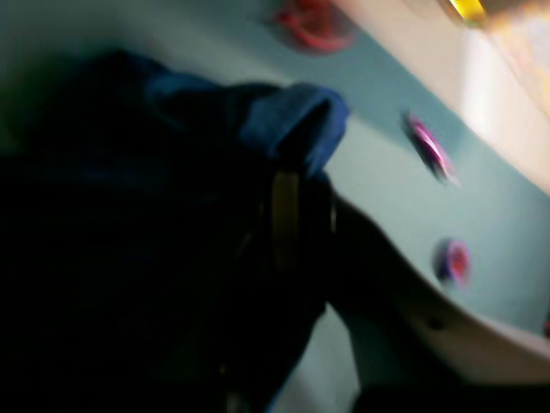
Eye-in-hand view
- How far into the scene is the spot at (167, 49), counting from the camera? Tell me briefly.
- Around 7.0 in.
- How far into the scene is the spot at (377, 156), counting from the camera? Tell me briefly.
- Around 11.2 in.
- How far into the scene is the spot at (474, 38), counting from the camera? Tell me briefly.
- Around 15.2 in.
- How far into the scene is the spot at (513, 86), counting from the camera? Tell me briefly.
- Around 18.4 in.
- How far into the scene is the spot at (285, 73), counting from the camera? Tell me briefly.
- Around 8.8 in.
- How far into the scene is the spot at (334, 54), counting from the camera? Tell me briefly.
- Around 9.8 in.
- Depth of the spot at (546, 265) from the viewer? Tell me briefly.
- 23.8 in from the camera.
